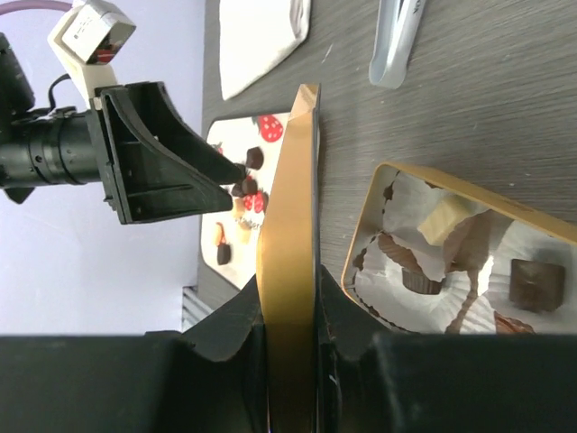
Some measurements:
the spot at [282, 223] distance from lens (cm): 9
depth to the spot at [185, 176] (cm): 31
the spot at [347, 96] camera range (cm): 40
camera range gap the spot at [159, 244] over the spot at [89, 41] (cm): 58
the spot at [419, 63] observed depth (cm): 32
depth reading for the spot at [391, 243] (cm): 31
